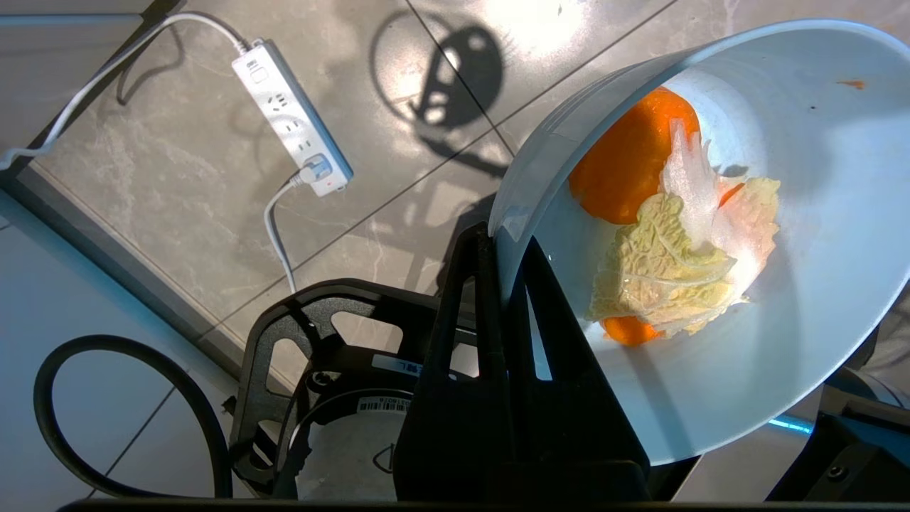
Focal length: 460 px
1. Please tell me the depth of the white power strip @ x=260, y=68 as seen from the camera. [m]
approx. 0.596 meters
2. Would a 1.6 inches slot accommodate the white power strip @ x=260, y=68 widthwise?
nope
